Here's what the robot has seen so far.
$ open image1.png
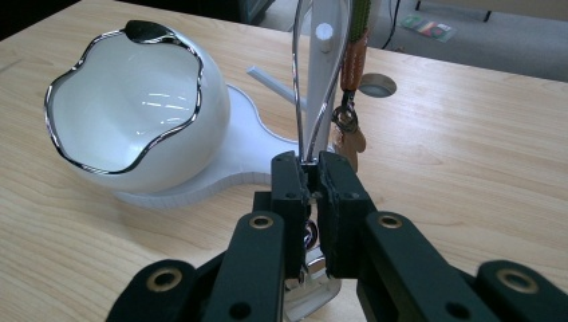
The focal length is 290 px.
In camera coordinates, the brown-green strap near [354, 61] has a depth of 16.8 cm.
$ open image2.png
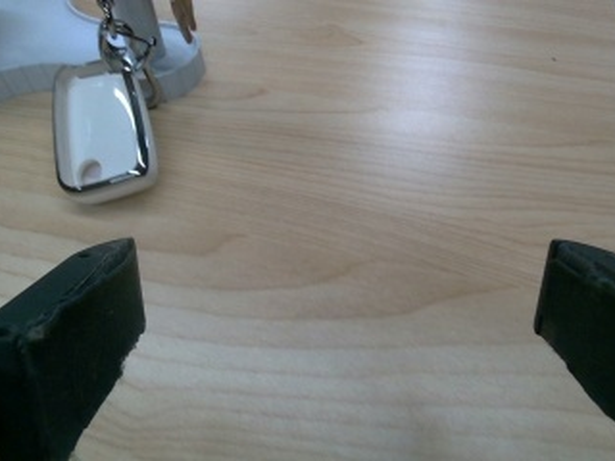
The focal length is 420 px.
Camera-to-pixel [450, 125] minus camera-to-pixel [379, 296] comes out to 5.7 cm.
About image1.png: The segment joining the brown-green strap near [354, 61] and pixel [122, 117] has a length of 22.0 cm.
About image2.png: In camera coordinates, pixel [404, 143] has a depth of 20.6 cm.
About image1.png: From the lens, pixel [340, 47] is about 12.0 cm away.
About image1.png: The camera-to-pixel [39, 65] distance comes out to 40.5 cm.
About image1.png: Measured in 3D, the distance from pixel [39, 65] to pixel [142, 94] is 26.2 cm.
